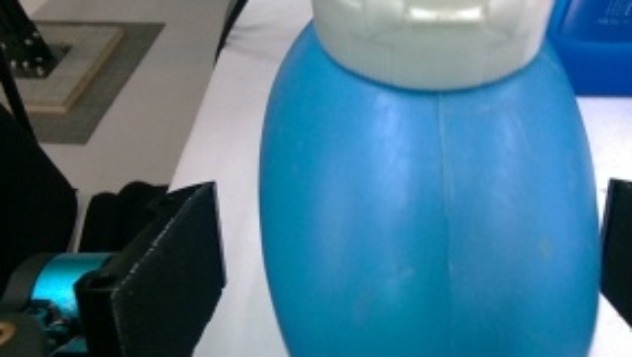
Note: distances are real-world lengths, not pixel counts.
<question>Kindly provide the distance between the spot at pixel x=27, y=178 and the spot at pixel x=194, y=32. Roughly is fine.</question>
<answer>129 cm or so.</answer>
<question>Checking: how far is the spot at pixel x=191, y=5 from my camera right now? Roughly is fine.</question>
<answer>Around 166 cm.</answer>
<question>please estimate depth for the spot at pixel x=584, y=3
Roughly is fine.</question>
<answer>It's 26 cm away.</answer>
